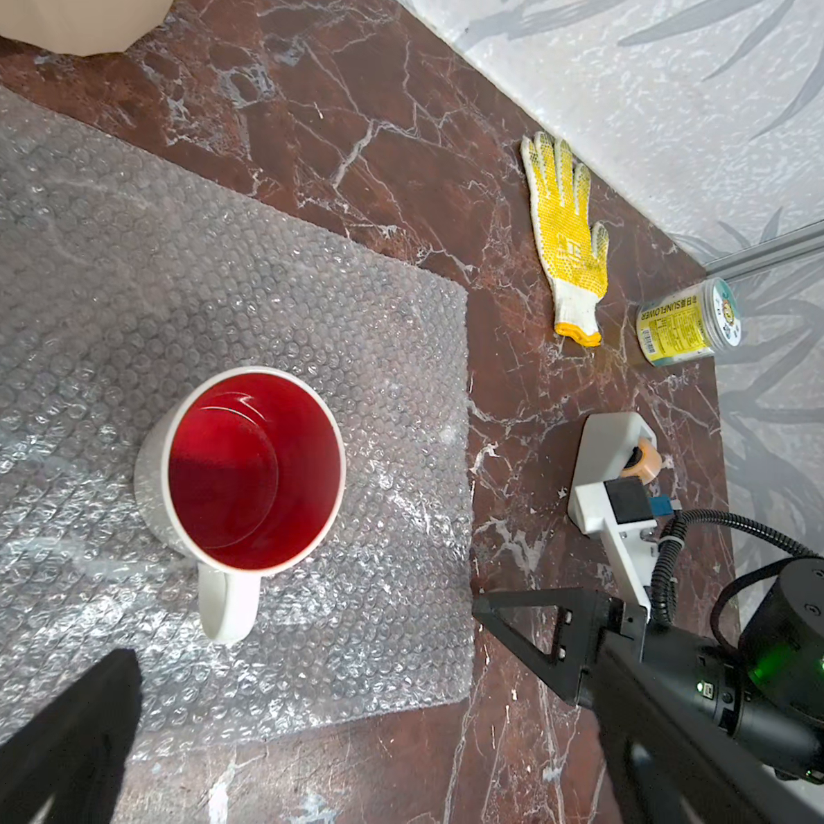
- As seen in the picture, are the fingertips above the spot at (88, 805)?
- Yes.
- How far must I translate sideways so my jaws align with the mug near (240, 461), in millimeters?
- Should be 71 millimeters left.
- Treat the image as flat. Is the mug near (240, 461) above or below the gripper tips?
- In the image, the mug near (240, 461) is above the gripper tips.
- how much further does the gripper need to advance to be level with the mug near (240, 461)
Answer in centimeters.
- Estimated 16.5 centimeters.
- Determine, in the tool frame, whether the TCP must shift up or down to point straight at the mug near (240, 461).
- The gripper should go down.
